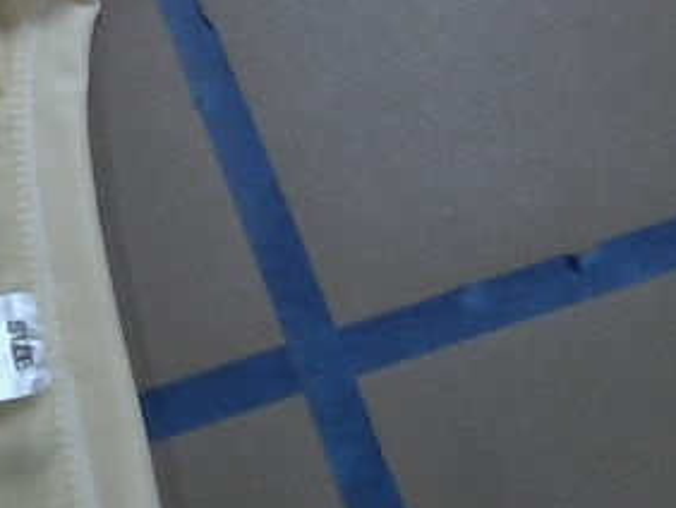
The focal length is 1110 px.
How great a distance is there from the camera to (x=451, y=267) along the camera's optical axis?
0.22 metres

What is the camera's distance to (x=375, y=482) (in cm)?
19.9

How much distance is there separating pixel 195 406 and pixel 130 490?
2.1cm

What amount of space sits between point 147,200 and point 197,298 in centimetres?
2.4

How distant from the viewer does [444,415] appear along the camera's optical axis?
203mm

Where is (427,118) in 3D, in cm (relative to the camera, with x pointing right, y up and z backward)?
(1.8, 2.8, -22.8)

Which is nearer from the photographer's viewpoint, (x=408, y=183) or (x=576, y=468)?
(x=576, y=468)

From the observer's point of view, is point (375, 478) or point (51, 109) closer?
point (375, 478)

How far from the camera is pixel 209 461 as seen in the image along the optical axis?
0.653ft

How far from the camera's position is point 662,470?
20.1cm

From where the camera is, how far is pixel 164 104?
22.9 centimetres

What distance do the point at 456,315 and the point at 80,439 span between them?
0.07m

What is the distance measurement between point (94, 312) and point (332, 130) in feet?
0.20

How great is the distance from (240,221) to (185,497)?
0.06 meters

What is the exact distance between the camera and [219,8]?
23.8 centimetres

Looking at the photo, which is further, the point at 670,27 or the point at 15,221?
the point at 670,27

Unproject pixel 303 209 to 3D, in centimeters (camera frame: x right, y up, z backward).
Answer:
(-0.7, 0.9, -22.0)

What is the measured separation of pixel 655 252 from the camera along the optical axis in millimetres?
218

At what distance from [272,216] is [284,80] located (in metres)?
0.03

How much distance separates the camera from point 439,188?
222 mm

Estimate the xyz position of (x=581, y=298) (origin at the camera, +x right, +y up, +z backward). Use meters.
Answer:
(0.045, -0.008, -0.214)
